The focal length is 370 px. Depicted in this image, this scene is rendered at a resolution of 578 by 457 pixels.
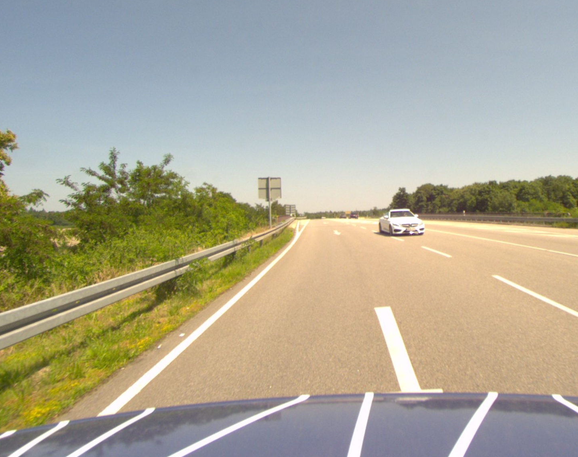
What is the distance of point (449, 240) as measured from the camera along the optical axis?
15.4m

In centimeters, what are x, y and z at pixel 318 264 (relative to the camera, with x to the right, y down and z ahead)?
(101, 111, 1133)

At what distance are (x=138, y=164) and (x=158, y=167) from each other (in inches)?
84.0

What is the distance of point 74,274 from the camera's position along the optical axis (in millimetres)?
9814

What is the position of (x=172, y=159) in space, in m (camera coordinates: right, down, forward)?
(-6.31, -3.99, 22.92)

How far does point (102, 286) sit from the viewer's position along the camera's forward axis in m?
8.91

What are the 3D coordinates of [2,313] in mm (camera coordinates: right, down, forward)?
(-5434, 1639, 8804)

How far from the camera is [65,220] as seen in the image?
1938 cm

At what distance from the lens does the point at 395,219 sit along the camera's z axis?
69.4 ft

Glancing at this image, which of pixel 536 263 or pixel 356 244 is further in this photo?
pixel 356 244

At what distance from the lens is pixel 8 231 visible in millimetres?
8861

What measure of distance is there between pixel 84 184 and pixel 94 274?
13372 mm

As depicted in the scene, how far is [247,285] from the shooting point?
9009 millimetres

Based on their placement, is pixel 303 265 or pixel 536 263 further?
pixel 303 265

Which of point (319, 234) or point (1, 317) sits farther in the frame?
point (319, 234)

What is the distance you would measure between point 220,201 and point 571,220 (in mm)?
30494

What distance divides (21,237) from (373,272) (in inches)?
296

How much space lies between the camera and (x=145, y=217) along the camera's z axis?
2076 cm

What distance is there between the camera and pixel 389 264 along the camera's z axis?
33.0 feet

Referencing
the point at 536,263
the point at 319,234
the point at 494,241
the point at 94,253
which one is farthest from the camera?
the point at 319,234

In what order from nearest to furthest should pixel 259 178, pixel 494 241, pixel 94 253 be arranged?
pixel 494 241, pixel 94 253, pixel 259 178

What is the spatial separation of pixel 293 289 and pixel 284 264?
159 inches

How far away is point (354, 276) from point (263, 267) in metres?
3.52
